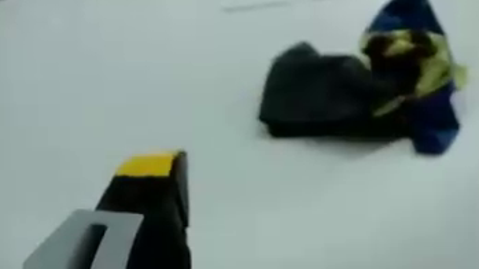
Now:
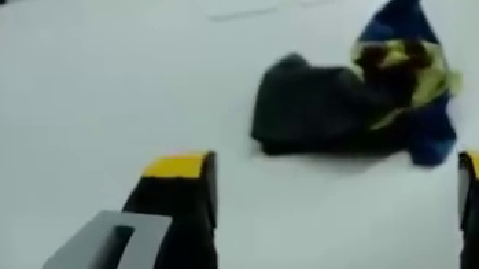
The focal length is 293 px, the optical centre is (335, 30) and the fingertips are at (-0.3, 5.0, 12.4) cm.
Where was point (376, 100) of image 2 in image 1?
[381, 87]
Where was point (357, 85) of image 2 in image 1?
[363, 73]
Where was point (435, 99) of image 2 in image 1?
[439, 89]
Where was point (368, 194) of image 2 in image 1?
[371, 179]
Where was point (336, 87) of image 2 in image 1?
[343, 73]
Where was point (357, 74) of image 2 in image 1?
[364, 63]
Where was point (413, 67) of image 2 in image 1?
[418, 56]
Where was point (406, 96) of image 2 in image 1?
[410, 84]
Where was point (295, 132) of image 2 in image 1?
[302, 115]
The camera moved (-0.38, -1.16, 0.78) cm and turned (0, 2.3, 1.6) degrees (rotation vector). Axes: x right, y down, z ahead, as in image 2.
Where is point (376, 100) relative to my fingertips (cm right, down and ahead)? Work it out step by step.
Match in image 1: (381, 87)
Lens distortion: too large to triangulate
Depth by eye ≈ 25.0 cm
Right of the camera ≈ 3.7 cm
Down from the camera ≈ 6.1 cm
Offset = (right, down, depth) − fingertips = (3.7, 6.1, 25.0) − (-0.3, 5.0, 12.4) = (4.0, 1.1, 12.6) cm
Is that point where the fingertips would close? no
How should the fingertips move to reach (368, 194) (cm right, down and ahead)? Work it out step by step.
Match in image 1: (371, 179)
Lens distortion: too large to triangulate
Depth by eye ≈ 20.9 cm
Right of the camera ≈ 2.7 cm
Down from the camera ≈ 13.2 cm
Offset = (right, down, depth) − fingertips = (2.7, 13.2, 20.9) − (-0.3, 5.0, 12.4) = (3.0, 8.2, 8.5) cm
Is that point where the fingertips would close? no
